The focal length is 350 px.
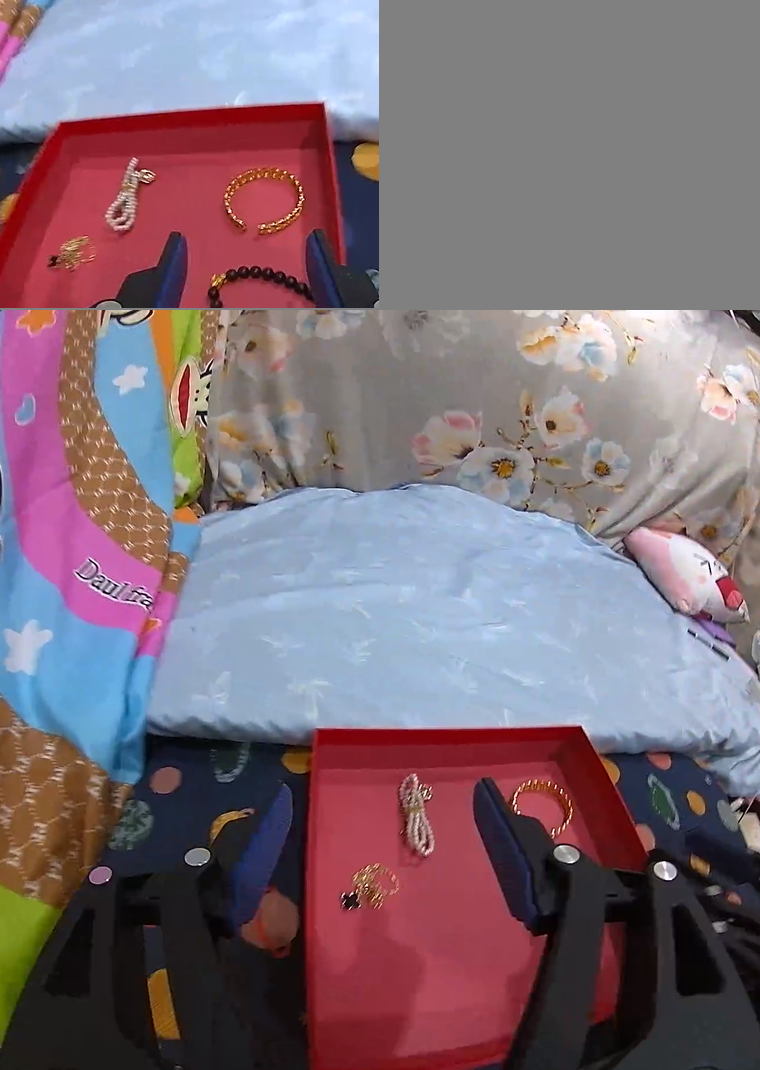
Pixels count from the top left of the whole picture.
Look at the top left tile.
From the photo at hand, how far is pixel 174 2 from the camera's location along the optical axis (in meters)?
0.483

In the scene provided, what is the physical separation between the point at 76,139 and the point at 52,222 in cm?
8.0

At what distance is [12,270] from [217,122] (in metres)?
0.204

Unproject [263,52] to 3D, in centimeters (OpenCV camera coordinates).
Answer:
(7.2, -10.1, 34.1)

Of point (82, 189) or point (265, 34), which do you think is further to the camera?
point (265, 34)

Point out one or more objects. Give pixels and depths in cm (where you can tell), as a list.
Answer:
- red tray (188, 122): 28.9 cm
- dark charm (54, 261): 26.7 cm
- dark bead bracelet (262, 305)
- gold cuff bracelet (265, 203)
- pearl strand (128, 197)

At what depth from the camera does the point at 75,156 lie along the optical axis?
1.099 ft

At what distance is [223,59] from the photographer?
34.8 cm

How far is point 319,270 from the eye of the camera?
9.2 centimetres

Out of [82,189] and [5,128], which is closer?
[82,189]

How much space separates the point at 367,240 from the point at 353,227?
0.55 inches

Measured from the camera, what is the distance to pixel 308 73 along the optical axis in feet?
0.992

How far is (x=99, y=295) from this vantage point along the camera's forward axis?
0.239 m

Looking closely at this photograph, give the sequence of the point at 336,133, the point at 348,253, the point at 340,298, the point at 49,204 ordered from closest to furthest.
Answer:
the point at 340,298 → the point at 348,253 → the point at 336,133 → the point at 49,204

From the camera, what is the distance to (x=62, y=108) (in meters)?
0.358

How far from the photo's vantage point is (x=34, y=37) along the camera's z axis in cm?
52.3

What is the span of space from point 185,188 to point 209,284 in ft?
0.292

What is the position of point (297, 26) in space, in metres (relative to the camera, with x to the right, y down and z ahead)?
(0.116, -0.143, 0.365)
